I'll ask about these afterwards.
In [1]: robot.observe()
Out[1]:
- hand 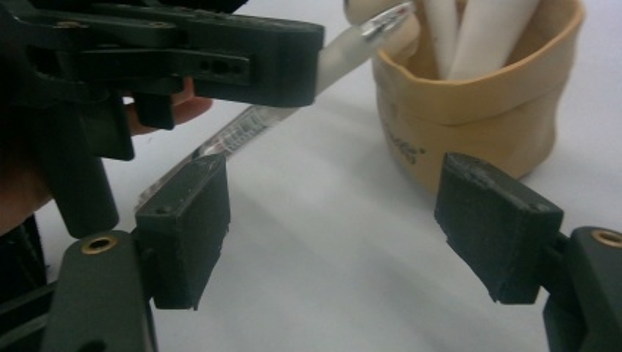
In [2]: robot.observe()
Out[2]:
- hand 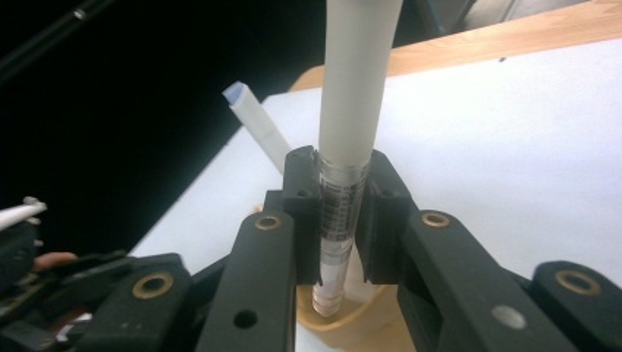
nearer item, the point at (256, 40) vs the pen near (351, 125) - the pen near (351, 125)
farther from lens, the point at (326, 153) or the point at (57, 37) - the point at (57, 37)
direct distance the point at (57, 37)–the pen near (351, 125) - 1166mm
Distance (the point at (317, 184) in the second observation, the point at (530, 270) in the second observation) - 148mm
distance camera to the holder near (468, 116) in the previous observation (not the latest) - 112mm
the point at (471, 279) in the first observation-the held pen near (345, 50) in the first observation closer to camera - the held pen near (345, 50) in the first observation
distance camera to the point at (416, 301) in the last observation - 74mm
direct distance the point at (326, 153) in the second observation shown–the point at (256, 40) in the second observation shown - 1269mm
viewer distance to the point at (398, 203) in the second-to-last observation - 173mm
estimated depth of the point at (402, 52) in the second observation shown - 456mm
